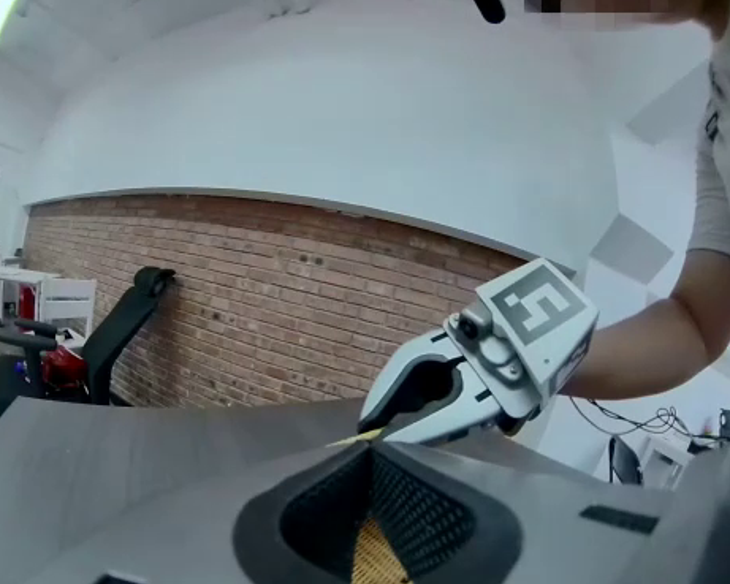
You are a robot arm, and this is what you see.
How far away from the viewer does pixel (x=379, y=412) sit, in inches? Answer in JSON. -> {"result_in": 6.8}
What's the distance from my viewpoint to pixel (x=331, y=355), in inches? Answer in JSON. -> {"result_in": 39.1}
What's the camera depth reading for pixel (x=396, y=263), in inches? Answer in JSON. -> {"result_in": 39.0}
How far is pixel (x=192, y=303) from where the picture was taken, in inches? Answer in JSON. -> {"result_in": 42.1}
What is the distance between the camera and pixel (x=154, y=344), in inches? Answer in JSON. -> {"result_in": 42.7}
depth of pixel (x=399, y=336)
(Unit: inches) Answer in JSON. -> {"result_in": 38.2}
What is the true 3D distance from pixel (x=331, y=355) to pixel (x=396, y=263), in inches? Answer in JSON. -> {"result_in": 18.8}
What's the depth to pixel (x=285, y=352), in inches? Answer in JSON. -> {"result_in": 39.8}
